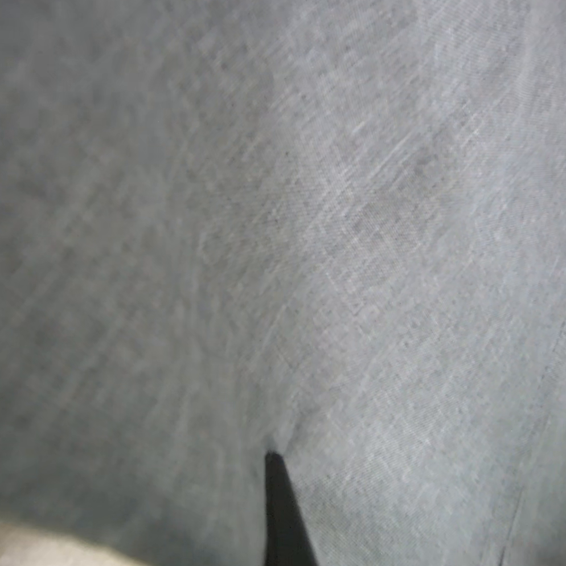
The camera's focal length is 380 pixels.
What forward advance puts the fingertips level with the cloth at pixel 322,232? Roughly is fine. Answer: 3 centimetres.
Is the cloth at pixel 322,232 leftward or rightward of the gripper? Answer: Right.
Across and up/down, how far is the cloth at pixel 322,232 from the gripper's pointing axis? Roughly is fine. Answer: 2 centimetres right; 5 centimetres up.
